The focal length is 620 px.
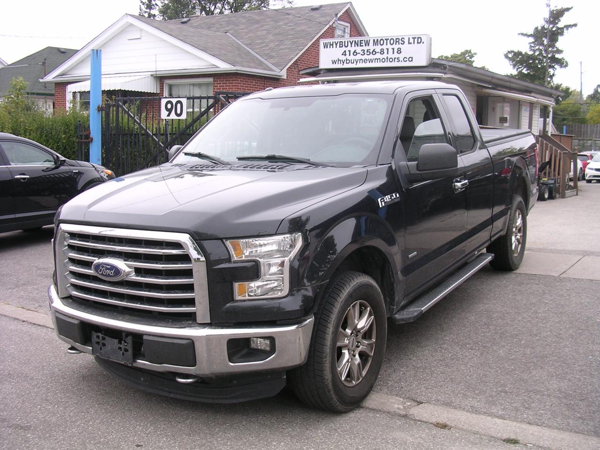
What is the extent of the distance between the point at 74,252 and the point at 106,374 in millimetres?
1086

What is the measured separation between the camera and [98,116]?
519 inches

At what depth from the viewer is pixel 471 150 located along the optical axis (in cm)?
561

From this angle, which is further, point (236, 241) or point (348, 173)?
point (348, 173)

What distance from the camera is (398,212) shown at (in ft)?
13.4

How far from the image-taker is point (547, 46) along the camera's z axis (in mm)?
60844

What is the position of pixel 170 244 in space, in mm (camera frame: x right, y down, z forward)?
(-668, 103, 3189)

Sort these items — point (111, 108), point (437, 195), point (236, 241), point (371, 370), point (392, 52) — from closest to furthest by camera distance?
point (236, 241) → point (371, 370) → point (437, 195) → point (111, 108) → point (392, 52)

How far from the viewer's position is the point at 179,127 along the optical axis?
39.2 feet

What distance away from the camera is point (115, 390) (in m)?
4.04

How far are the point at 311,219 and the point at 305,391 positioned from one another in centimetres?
98

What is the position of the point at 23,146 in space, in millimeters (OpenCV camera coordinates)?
(-4114, -1160, 9195)

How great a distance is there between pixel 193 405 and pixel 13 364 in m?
1.59

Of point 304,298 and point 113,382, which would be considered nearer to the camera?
point 304,298

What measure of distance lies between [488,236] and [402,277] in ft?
7.09

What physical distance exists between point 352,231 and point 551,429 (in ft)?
5.14

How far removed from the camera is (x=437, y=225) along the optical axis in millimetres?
4688

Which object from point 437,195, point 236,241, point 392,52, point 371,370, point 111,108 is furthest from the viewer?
point 392,52

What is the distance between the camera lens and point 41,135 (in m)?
14.2

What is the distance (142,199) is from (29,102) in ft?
60.8

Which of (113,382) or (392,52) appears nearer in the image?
(113,382)

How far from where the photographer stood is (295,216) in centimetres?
328

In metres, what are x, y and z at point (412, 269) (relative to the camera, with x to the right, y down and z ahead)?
(0.79, 0.31, 4.35)
